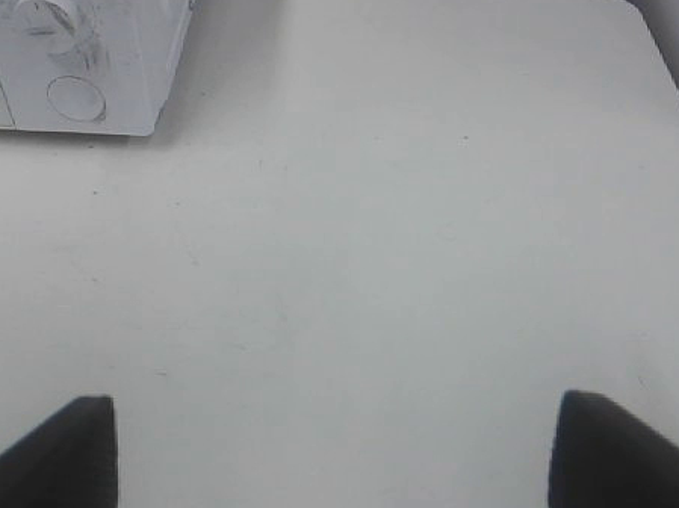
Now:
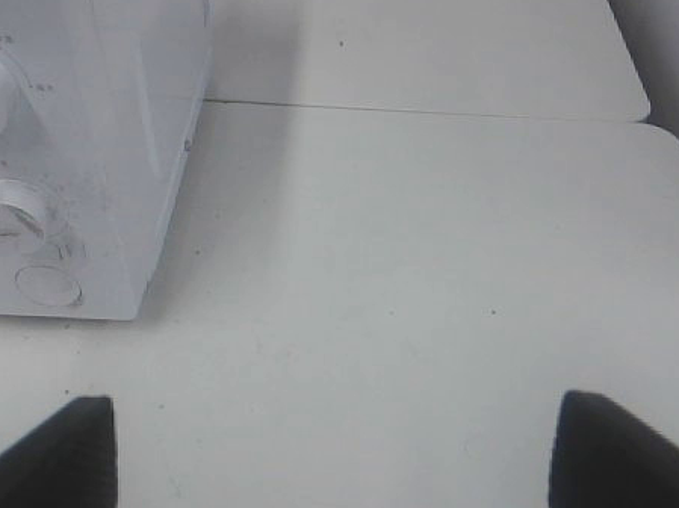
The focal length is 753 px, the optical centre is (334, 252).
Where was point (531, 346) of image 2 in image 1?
[498, 162]
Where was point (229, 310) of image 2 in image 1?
[233, 136]
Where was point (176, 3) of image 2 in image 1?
out of view
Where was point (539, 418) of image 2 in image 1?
[503, 212]
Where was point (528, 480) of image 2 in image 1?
[493, 254]
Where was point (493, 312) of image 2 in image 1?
[466, 137]
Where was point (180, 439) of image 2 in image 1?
[195, 226]
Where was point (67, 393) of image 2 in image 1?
[95, 195]
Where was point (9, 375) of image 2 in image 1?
[44, 182]
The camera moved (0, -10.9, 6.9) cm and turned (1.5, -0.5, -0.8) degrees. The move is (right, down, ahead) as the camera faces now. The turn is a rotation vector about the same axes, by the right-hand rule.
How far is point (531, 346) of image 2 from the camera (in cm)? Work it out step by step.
Same point in image 1: (498, 162)
Lens distortion: small
Corrected for the turn = (498, 162) rotated by (-1.5, 0.5, 0.8) degrees = (506, 184)
Parallax in y = 184 - 346 = -162 px
Pixels from centre = 184 - 252 = -68 px
Depth = (focal length * move down - pixels from centre * move ahead) / parallax = (753 * (-10.9) - (-68) * 6.9) / (-162) = (-8207.7 - (-469.2)) / (-162) = -7738.5 / (-162) = 47.8 cm
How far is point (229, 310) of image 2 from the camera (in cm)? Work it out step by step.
Same point in image 1: (233, 136)
Lens distortion: small
Corrected for the turn = (233, 136) rotated by (-1.5, 0.5, 0.8) degrees = (242, 155)
Parallax in y = 155 - 310 = -155 px
Pixels from centre = 155 - 252 = -97 px
Depth = (focal length * move down - pixels from centre * move ahead) / parallax = (753 * (-10.9) - (-97) * 6.9) / (-155) = (-8207.7 - (-669.3)) / (-155) = -7538.4 / (-155) = 48.6 cm
